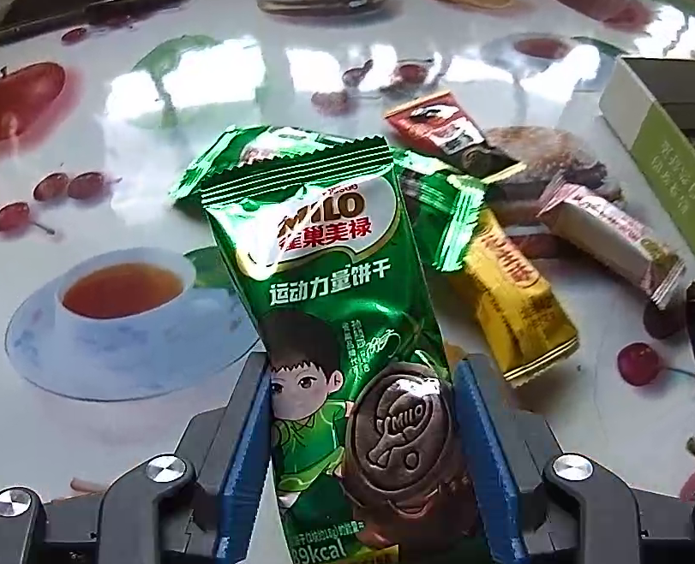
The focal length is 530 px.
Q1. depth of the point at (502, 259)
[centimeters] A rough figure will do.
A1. 19

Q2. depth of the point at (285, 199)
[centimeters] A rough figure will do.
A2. 14

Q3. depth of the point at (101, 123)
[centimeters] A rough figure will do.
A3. 25

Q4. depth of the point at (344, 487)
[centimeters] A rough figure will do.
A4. 11

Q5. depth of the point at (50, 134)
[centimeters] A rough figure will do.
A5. 25

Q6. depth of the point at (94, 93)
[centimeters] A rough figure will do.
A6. 27

